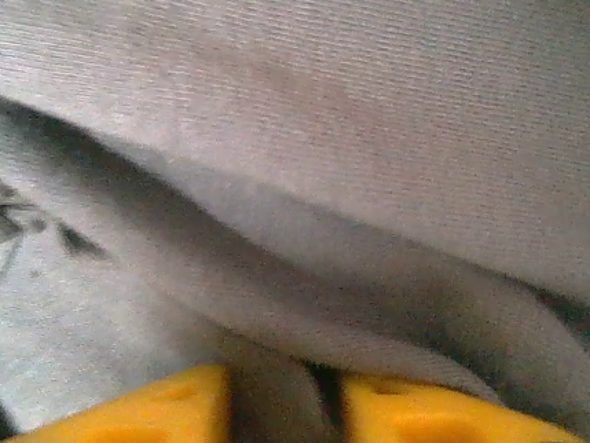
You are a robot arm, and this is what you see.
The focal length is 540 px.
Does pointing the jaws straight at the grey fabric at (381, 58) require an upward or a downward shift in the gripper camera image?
up
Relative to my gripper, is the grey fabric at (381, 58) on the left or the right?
right
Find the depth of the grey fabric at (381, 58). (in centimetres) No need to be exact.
7cm
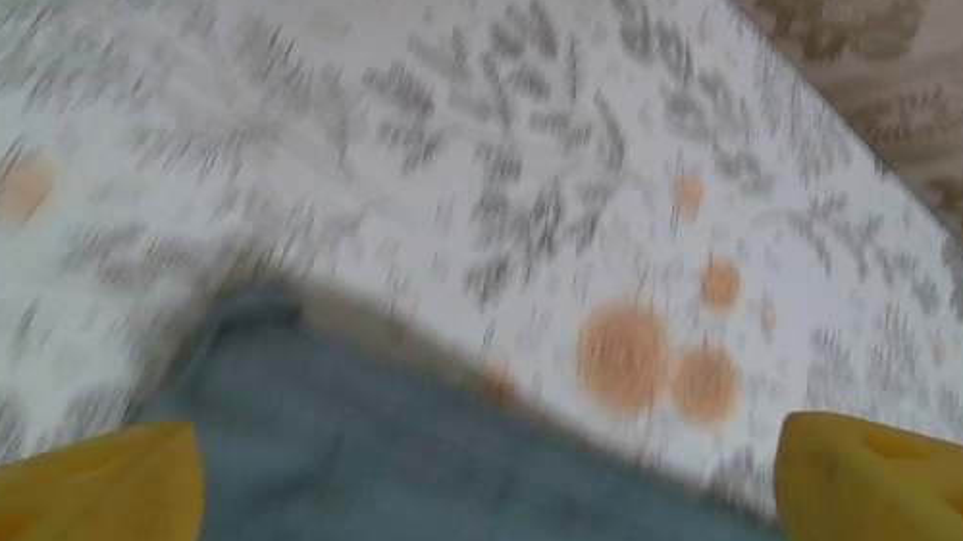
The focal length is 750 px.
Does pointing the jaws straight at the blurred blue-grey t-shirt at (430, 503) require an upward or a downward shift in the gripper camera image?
down
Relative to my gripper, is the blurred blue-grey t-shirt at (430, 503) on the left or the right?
left
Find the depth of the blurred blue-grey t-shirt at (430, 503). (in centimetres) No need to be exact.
22cm
